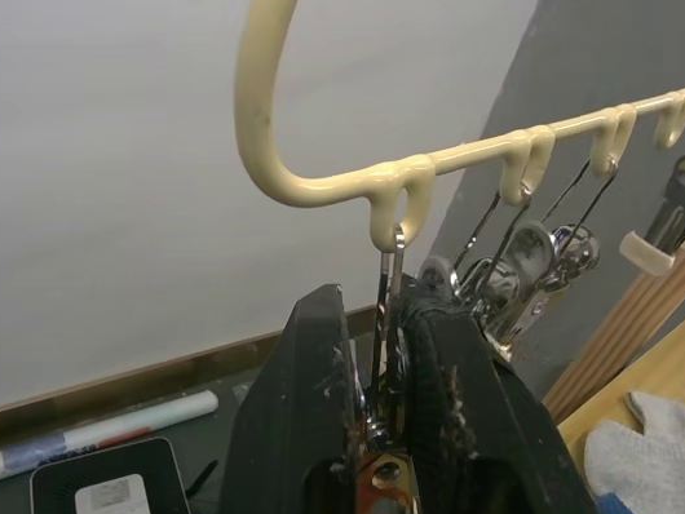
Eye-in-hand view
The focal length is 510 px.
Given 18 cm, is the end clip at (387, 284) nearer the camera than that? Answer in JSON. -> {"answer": true}
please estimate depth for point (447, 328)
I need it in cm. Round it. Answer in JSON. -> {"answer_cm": 8}
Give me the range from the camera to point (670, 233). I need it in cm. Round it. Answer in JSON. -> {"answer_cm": 19}
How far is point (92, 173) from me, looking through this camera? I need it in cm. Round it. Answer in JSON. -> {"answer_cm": 66}
